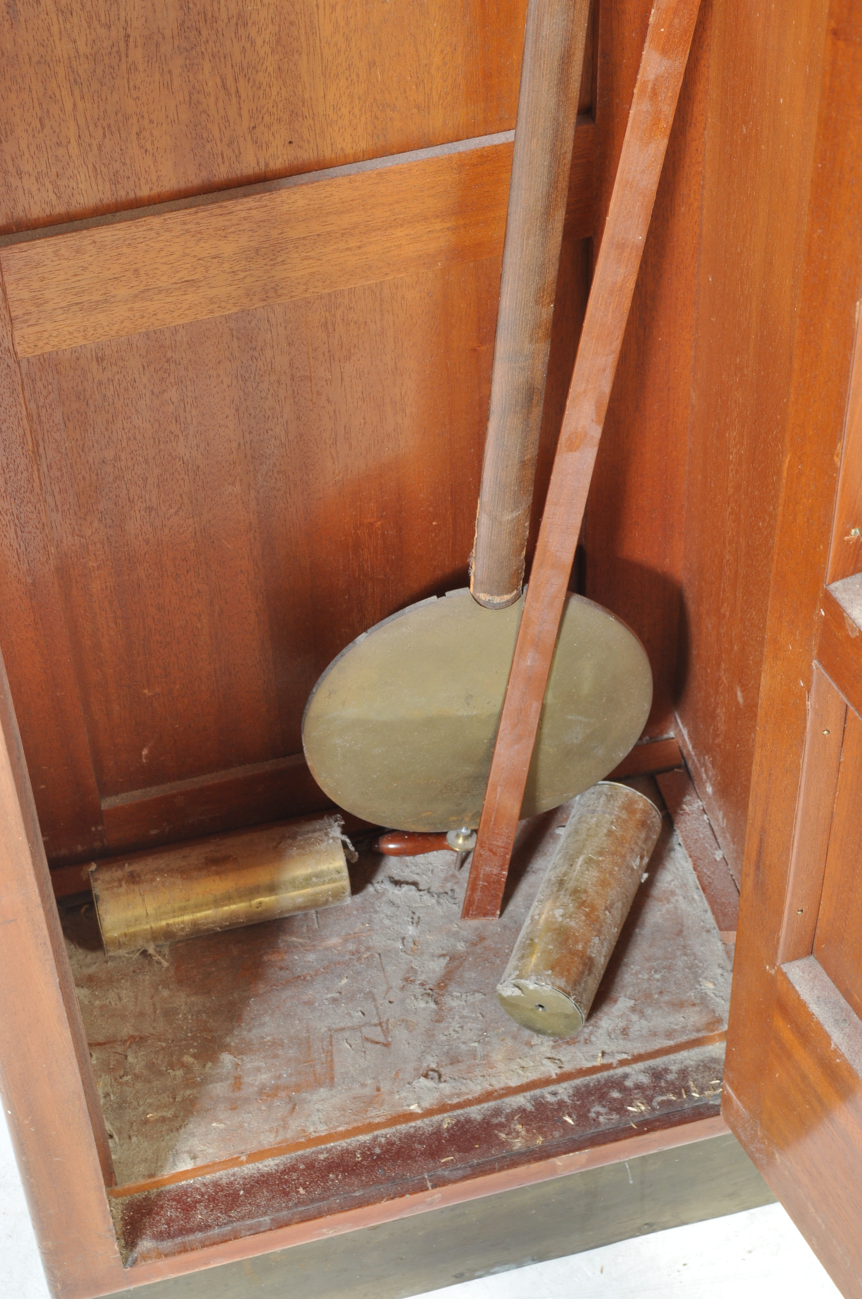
is the oval brass disc closer than 40 centimeters to the camera
Reply YES or NO.
=> NO
does the brass weight cylinder near (580, 911) sit further than 140 centimeters away from the lens
Reply YES or NO.
=> NO
Give me the depth of the wooden moulding strip near (422, 1203). Give it in centimeters. Digits only.
=> 104.8
The spot at (128, 437) is how far from the camera (centimeters)? Digits only.
=> 104.1
Please estimate how far the wooden moulding strip near (422, 1203) lies from the brass weight cylinder near (580, 911). Give it in centimeters. Digits only.
=> 17.2
How much distance lies between the spot at (452, 1083) and the oval brass disc near (453, 707), point to point (centimeters)? Digits only.
=> 19.4
How far back from the lens is the spot at (635, 1084) (centimeters)? Digits only.
=> 108.3
What is the Euclidean distance between the spot at (73, 87) and the spot at (128, 437) (centimeters)? Digits only.
=> 17.7
